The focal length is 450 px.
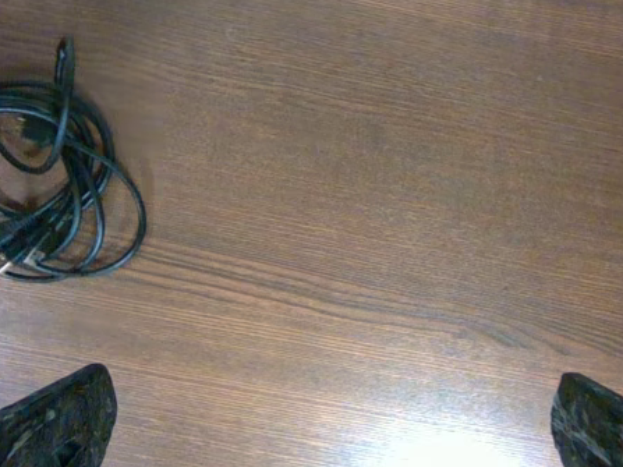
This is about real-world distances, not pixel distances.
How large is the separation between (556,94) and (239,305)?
0.339m

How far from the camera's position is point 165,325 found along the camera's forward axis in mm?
373

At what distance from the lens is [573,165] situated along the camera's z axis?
391 mm

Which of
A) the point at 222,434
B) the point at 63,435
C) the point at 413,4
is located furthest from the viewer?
the point at 413,4

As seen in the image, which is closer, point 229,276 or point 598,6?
point 229,276

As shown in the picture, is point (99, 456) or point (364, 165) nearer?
point (99, 456)

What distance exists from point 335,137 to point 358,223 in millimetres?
77

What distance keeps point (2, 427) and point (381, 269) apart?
0.328 meters

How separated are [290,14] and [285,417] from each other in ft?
1.125

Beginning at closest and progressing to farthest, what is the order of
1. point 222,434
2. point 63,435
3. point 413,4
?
point 63,435 < point 222,434 < point 413,4

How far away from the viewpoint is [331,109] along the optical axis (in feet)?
1.281

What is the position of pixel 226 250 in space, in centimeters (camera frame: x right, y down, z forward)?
(-6.9, 1.4, 37.9)

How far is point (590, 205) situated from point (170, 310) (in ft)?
1.224

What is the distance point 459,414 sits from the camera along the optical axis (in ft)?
1.216

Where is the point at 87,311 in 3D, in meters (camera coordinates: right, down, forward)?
(-0.179, 0.062, 0.373)

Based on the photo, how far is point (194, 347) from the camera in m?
0.372

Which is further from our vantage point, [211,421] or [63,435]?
[211,421]

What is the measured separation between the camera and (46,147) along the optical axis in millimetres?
383

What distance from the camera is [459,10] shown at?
40.1 cm

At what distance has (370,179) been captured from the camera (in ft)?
1.266

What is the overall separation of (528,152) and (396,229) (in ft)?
0.458

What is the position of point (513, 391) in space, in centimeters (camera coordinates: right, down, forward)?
(17.1, 13.3, 37.3)

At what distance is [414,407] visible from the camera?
37.1 cm
